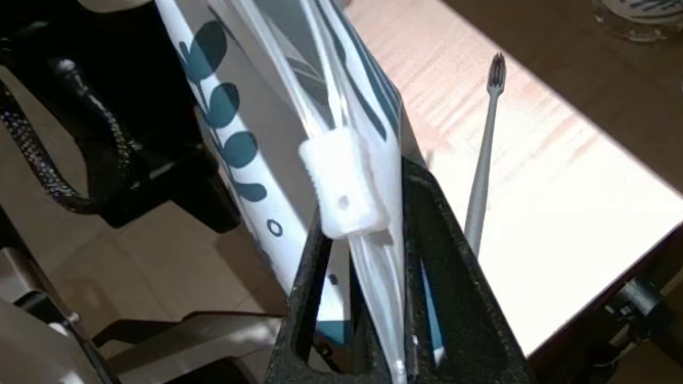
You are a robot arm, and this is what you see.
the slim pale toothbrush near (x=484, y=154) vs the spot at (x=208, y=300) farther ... the spot at (x=208, y=300)
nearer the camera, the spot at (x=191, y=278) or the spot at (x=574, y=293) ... the spot at (x=574, y=293)
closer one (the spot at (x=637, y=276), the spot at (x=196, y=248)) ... the spot at (x=637, y=276)
